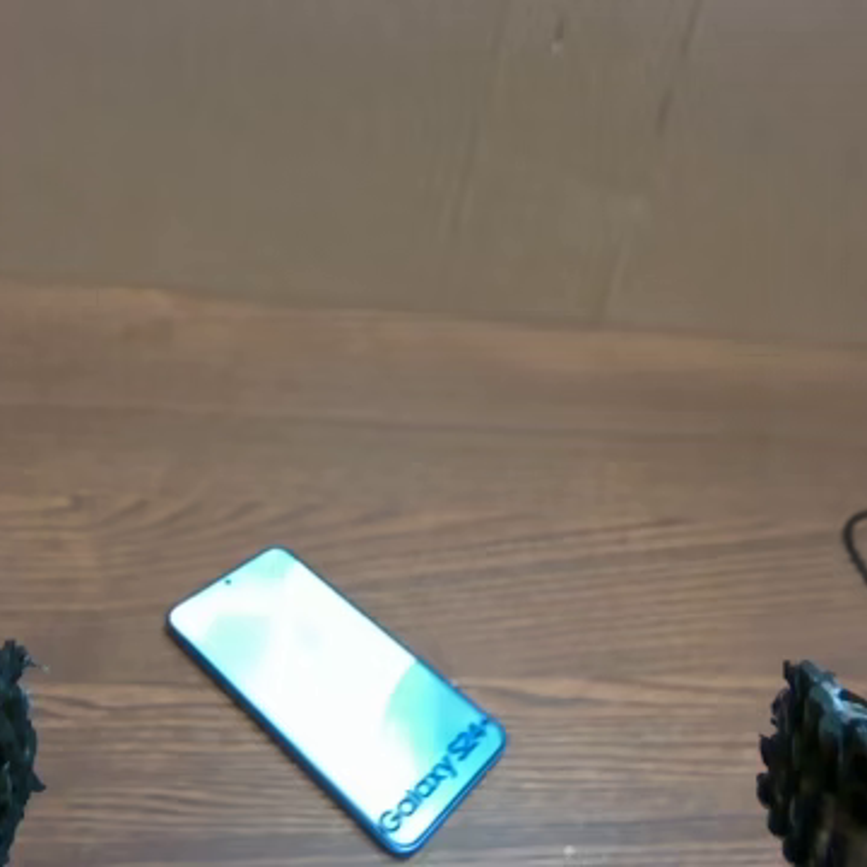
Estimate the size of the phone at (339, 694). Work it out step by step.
Actual size ≈ 15.6 cm
Opposite edges: (215, 583), (459, 802)
Size in the image = √((459 − 215)² + (802 − 583)²) = 328 px
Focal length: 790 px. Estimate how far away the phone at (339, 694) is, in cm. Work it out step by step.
Distance = focal length × actual size / size in the image = 790 × 15.6 / 328 = 37.6 cm
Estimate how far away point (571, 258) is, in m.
0.68
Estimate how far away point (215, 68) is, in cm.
55.7
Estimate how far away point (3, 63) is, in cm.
53.8
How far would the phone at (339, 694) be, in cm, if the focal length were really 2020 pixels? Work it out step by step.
Distance = focal length × actual size / size in the image = 2020 × 15.6 / 328 = 96.1 cm
